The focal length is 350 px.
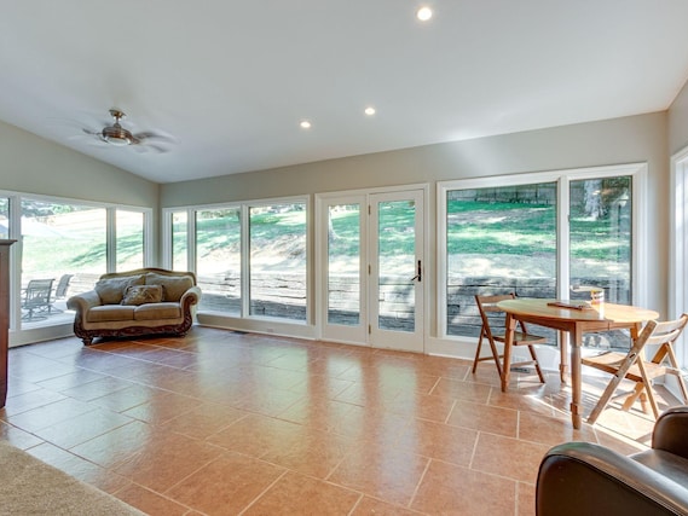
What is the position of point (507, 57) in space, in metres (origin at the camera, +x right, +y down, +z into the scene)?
(1.26, -1.55, 2.72)

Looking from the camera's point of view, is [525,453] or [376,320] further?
[376,320]

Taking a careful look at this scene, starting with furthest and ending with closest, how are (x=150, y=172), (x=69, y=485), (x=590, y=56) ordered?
(x=150, y=172), (x=590, y=56), (x=69, y=485)

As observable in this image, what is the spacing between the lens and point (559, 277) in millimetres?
3706

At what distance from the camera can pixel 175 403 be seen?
9.57ft

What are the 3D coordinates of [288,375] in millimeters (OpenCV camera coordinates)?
(-562, 1190, 3593)

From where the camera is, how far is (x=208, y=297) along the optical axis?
20.5 ft

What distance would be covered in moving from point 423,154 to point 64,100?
4.14 meters

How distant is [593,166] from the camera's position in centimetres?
351

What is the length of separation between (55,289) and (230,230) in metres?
2.66

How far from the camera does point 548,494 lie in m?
1.07

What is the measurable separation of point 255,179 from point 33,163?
3007mm

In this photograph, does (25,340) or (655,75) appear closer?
(655,75)

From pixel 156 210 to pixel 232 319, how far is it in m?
2.62

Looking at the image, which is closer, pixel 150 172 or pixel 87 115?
pixel 87 115

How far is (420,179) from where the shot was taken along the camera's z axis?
4354mm

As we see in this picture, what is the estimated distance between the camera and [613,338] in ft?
11.7

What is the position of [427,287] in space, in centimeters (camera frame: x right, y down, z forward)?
(102, 35, 432)

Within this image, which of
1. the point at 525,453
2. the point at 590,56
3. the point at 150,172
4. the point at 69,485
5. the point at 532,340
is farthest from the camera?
the point at 150,172

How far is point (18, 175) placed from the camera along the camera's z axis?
4.82 metres

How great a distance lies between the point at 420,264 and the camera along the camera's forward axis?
437 cm

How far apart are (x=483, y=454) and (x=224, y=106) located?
154 inches

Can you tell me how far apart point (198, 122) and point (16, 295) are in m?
3.50
